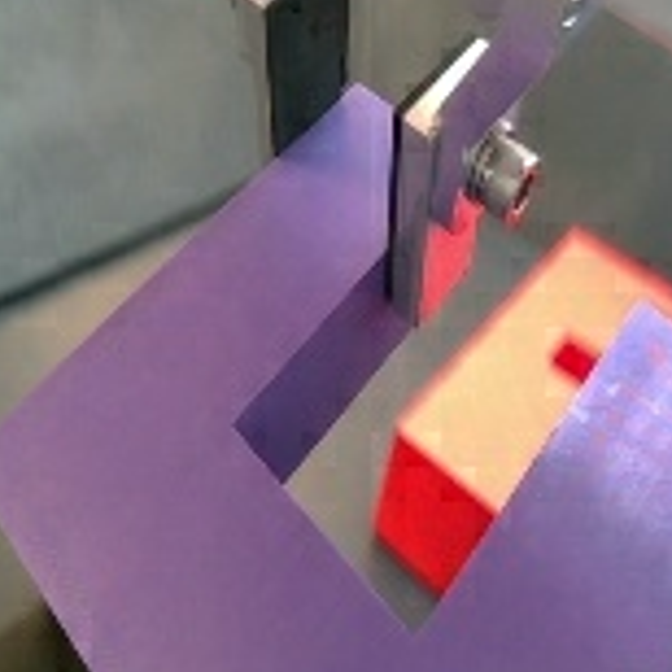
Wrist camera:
The estimated depth of the spot at pixel (181, 120) from the camera is 0.484 m.
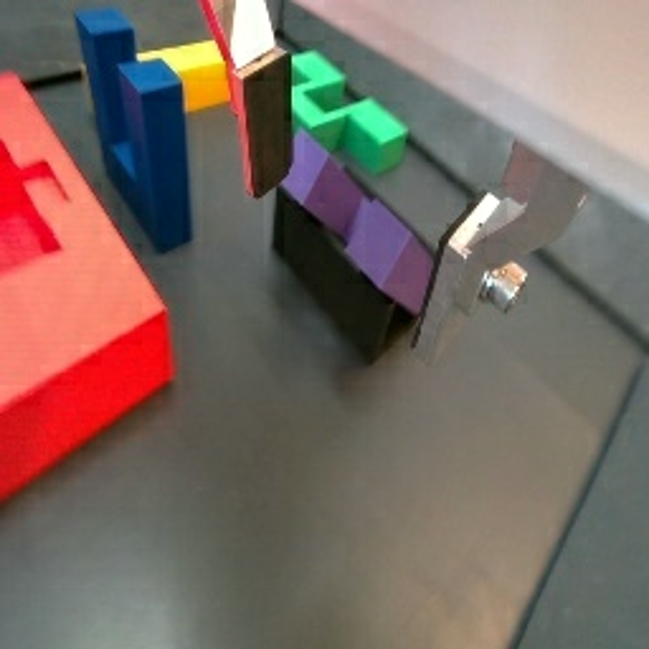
The estimated depth of the spot at pixel (310, 112) from the camera is 0.416 m.
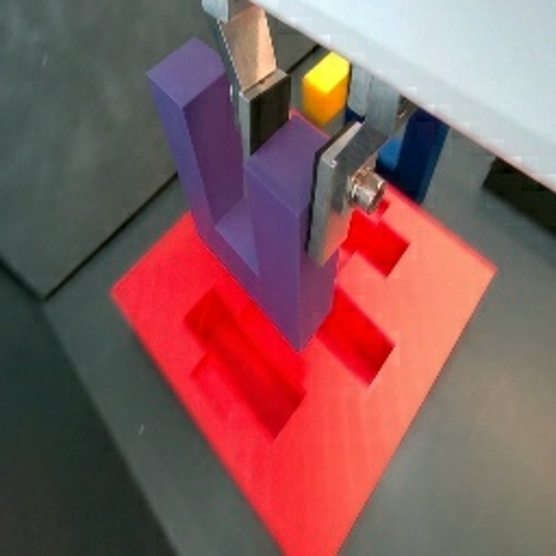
The estimated depth of the spot at pixel (387, 244) from the camera is 0.312 m.
